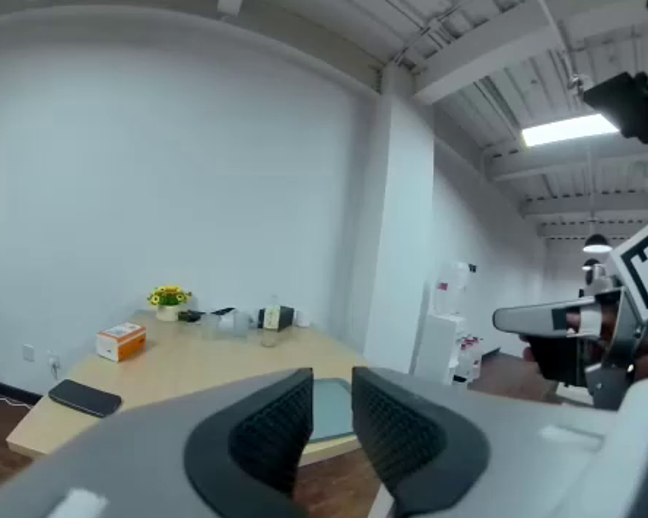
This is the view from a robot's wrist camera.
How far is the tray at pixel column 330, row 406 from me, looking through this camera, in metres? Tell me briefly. Estimated at 0.51m.
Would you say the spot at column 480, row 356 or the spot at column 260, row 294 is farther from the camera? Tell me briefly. The more distant is the spot at column 480, row 356.
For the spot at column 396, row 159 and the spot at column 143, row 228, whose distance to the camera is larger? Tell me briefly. The spot at column 396, row 159.
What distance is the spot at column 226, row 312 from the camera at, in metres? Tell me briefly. 1.03m, roughly.
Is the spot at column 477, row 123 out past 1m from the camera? Yes.
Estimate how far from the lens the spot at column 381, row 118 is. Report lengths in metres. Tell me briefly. The depth is 1.57m.
